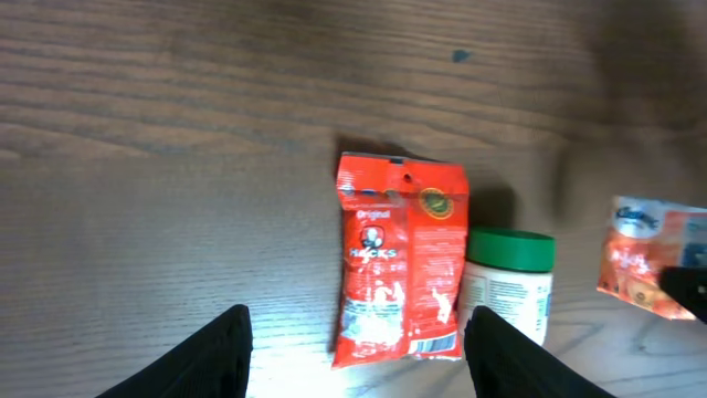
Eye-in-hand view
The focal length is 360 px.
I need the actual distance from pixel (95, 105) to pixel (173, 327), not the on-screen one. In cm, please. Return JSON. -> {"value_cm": 16.2}
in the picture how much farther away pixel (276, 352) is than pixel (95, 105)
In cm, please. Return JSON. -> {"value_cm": 4.2}
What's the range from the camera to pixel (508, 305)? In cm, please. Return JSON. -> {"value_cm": 25.2}
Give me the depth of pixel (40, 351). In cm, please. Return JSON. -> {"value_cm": 23.7}
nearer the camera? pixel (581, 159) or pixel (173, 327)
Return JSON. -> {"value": "pixel (173, 327)"}
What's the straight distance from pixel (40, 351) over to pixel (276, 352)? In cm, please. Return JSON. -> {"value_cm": 15.5}
